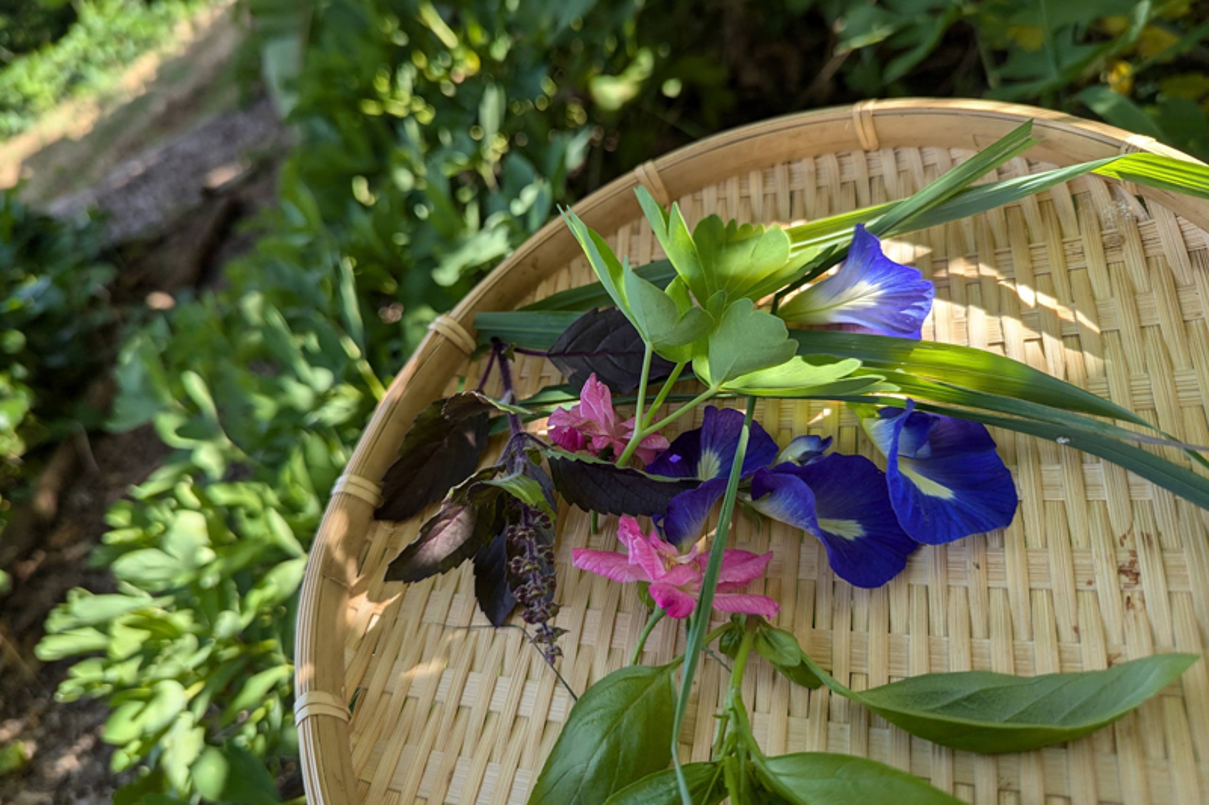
The camera is separated from the blue butterfly pea flower near 839,514 by 27 cm.
The green stem near 733,689 is at a depth of 25 cm.
From the lens, the surface at 783,145 is about 36 cm away.
The image puts the pink flower near 679,573 at a depth of 26 cm.
Between the purple basil leaf near 612,487 and the green stem near 733,689, the distance is 6 cm.
By my estimate, the purple basil leaf near 612,487 is 28 cm from the camera.
